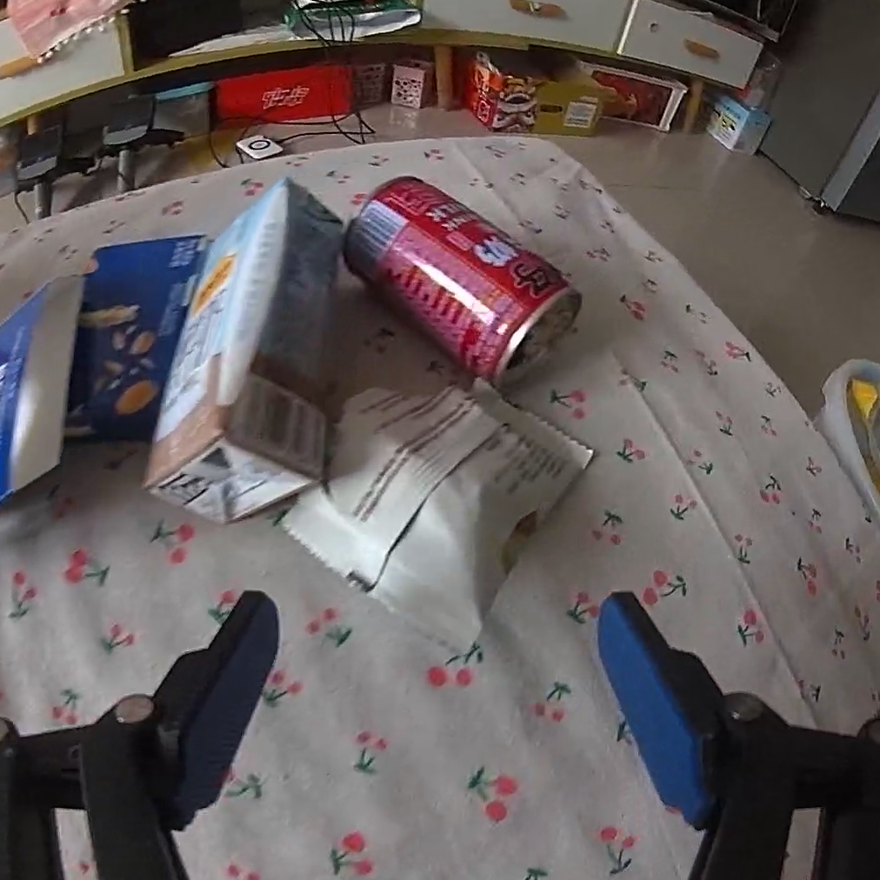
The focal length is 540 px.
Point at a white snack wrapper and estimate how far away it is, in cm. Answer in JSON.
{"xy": [442, 490], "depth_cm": 14.8}
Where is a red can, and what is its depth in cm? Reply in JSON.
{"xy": [458, 283], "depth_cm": 17.5}
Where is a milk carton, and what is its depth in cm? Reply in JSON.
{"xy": [250, 370], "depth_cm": 13.4}
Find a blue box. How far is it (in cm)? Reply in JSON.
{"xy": [57, 370], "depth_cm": 14.3}
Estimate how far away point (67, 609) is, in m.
0.143
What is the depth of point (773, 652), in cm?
16.4
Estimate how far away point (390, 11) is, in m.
0.699
